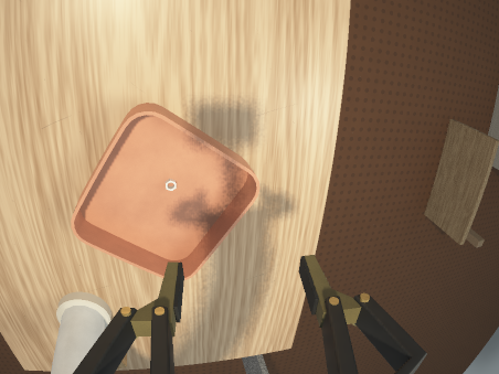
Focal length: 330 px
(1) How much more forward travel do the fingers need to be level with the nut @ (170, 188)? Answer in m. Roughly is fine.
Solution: 0.23 m
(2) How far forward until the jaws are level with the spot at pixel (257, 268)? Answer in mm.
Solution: 259 mm
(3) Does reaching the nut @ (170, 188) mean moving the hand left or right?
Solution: Left
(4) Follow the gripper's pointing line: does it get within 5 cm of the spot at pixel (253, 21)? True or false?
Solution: False
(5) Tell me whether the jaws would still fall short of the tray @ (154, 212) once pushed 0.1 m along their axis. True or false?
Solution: True
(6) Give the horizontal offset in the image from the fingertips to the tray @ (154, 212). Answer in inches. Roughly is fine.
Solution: Left 4 in
